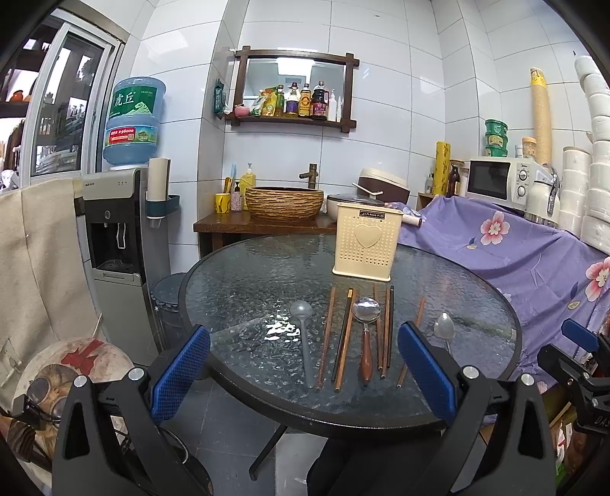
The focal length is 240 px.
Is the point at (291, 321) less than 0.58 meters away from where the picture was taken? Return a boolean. true
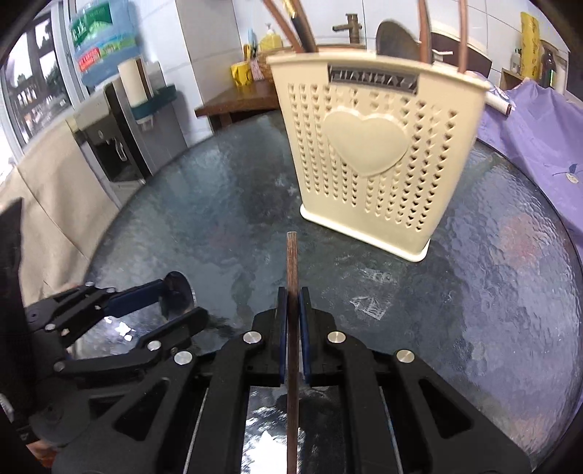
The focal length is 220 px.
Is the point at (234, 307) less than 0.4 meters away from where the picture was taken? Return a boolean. true
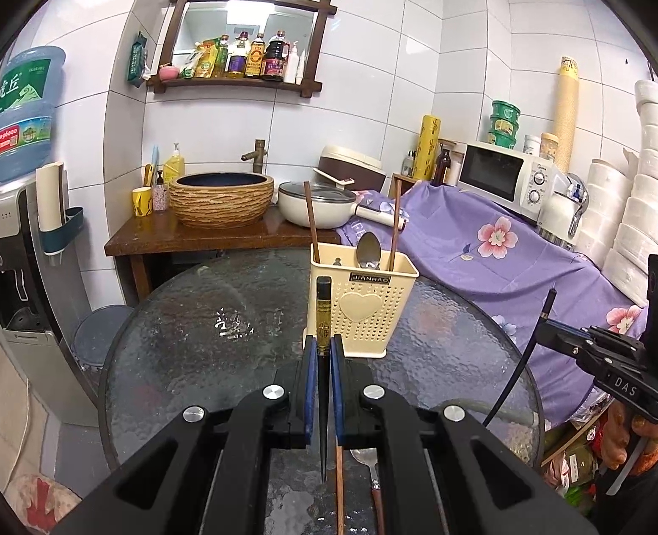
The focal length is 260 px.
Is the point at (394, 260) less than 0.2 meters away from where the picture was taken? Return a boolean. false
